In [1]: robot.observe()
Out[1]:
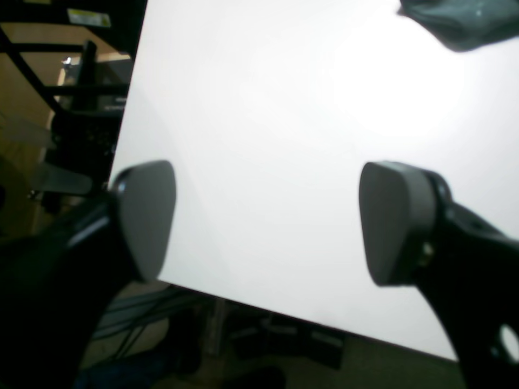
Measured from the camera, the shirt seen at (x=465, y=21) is twenty centimetres away.
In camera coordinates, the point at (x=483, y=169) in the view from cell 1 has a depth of eighteen centimetres.
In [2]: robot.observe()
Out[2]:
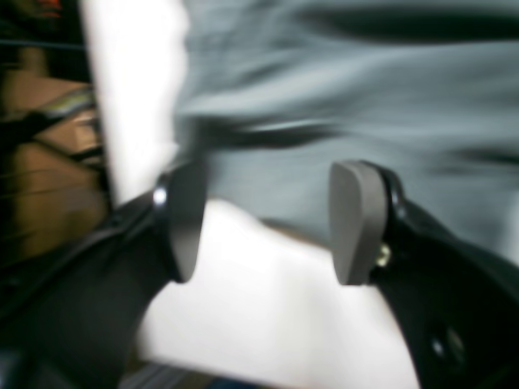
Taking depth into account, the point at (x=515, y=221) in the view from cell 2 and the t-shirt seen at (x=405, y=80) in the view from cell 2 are nine centimetres apart.
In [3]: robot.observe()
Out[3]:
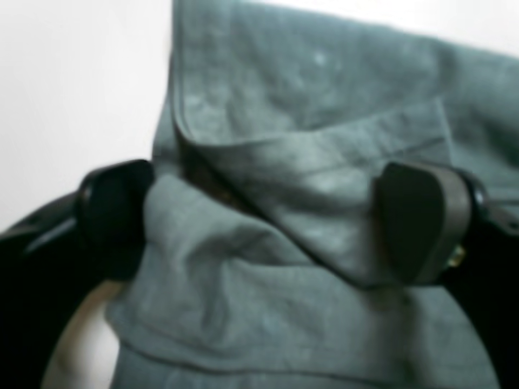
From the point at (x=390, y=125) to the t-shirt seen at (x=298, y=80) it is four centimetres.
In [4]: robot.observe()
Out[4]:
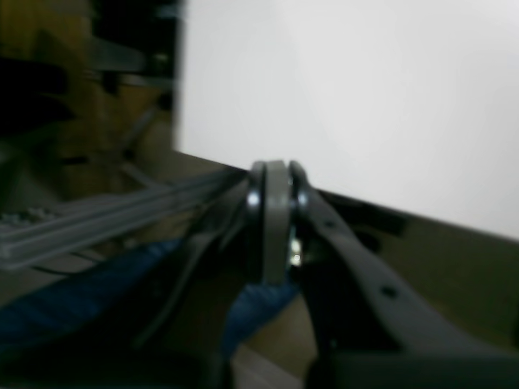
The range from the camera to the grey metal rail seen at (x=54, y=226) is forty-one centimetres.
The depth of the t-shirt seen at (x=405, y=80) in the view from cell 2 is sixteen centimetres.
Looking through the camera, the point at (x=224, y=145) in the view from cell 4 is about twenty-four centimetres away.
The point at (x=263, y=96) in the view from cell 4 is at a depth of twenty-two centimetres.
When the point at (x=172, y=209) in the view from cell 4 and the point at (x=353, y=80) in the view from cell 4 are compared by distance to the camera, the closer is the point at (x=353, y=80) in the view from cell 4.
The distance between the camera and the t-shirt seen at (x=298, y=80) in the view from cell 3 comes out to ten centimetres.
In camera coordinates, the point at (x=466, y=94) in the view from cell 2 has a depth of fifteen centimetres.
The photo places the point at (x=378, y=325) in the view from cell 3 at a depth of nine centimetres.
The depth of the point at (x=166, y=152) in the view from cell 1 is thirty centimetres.
